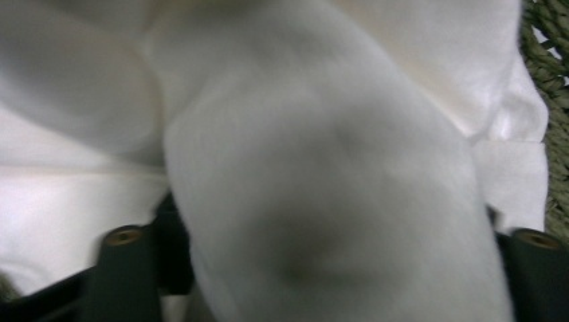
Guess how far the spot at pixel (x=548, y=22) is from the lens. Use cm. roughly 9.2cm
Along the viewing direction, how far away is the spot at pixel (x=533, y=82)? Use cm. roughly 9.2cm
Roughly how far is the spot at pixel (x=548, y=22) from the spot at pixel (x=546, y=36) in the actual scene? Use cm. roughly 0.5cm
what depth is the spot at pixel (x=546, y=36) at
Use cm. roughly 9.6cm
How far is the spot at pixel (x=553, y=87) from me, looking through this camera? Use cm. roughly 10.3cm
